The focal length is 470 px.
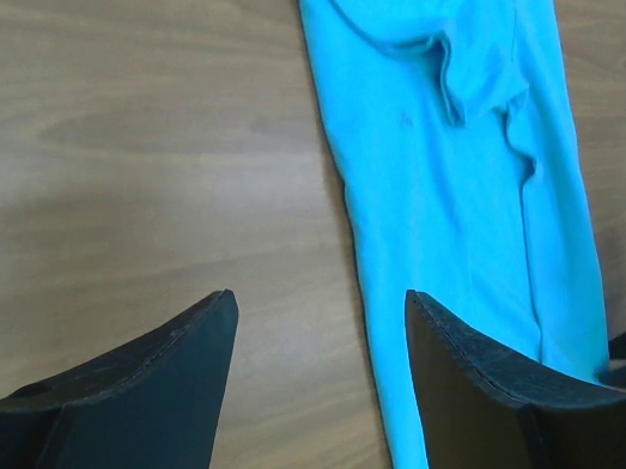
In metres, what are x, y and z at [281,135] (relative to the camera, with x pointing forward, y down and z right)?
(0.257, -0.053, -0.017)

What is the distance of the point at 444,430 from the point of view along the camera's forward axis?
3.62 inches

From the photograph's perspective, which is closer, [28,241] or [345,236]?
[28,241]

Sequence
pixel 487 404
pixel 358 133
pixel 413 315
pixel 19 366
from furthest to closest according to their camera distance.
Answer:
pixel 358 133, pixel 19 366, pixel 413 315, pixel 487 404

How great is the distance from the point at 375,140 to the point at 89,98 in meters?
0.15

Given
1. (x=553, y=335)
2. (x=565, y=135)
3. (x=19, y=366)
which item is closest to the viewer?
(x=19, y=366)

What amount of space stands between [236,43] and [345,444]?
237 mm

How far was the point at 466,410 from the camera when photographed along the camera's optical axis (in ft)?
0.25

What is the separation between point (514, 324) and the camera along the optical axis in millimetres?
355

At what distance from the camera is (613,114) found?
422mm

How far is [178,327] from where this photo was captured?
111 mm

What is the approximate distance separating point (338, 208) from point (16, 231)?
0.519 ft

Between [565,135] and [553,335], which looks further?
[553,335]

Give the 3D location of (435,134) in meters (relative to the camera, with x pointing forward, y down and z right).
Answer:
(0.307, -0.066, 0.081)

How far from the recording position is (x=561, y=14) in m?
0.38

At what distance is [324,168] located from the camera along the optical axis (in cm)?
27.1

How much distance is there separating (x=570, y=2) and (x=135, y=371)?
446 mm

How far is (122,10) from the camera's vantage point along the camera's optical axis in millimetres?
218

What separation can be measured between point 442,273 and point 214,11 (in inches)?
8.16

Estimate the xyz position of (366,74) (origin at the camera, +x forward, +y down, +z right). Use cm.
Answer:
(27.8, -9.4, 3.2)

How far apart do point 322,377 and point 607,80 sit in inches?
14.73

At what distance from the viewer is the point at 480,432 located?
2.71 inches

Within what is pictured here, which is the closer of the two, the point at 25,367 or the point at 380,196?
the point at 25,367
